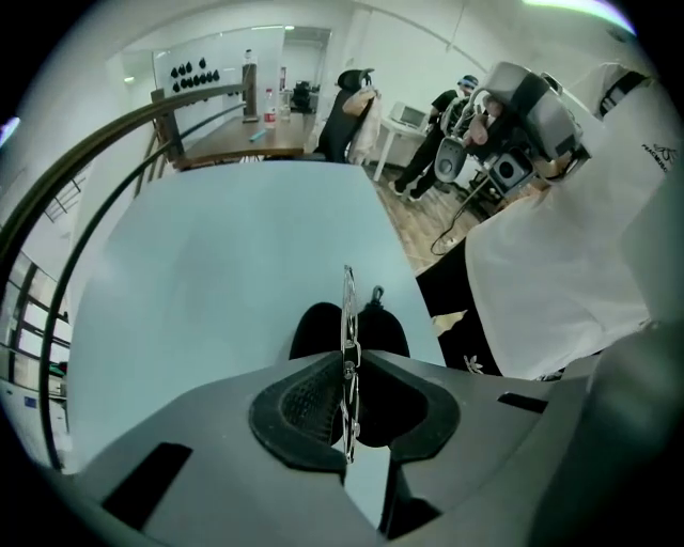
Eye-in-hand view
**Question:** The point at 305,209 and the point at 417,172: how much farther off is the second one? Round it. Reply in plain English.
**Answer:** How much farther the point at 417,172 is than the point at 305,209 from the camera: 1.12 metres.

